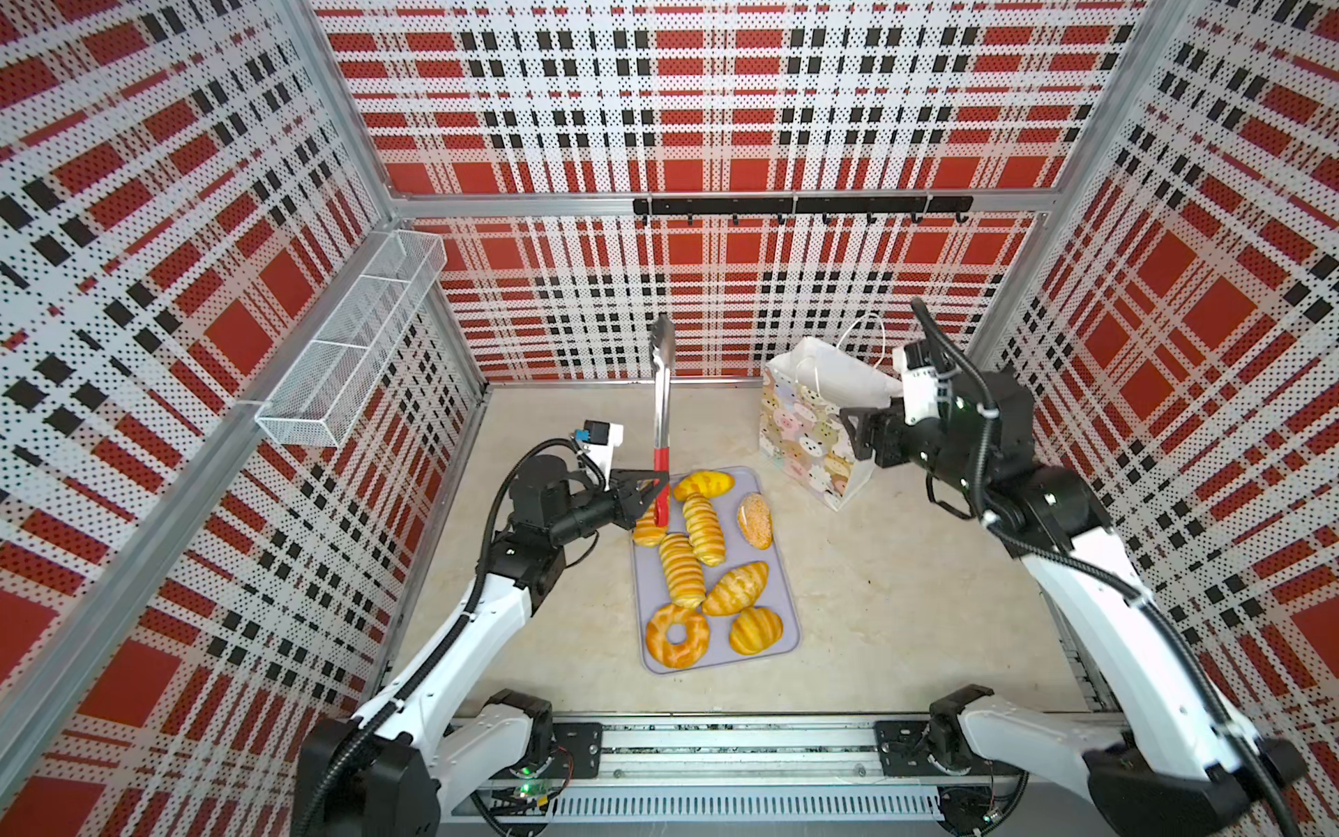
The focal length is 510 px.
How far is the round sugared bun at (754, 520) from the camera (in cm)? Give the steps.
Edges: (754, 492), (754, 547)
True size ~ 10.3 cm
Size in the image = 547 - 492 = 55 px
Depth = focal length * true size / size in the image = 510 * 10.3 / 55 = 95.5 cm
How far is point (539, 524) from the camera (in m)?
0.591
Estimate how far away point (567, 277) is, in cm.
105.9
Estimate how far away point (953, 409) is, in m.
0.495
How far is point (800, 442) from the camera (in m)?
0.956
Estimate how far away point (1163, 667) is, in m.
0.392
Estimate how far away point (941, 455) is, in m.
0.537
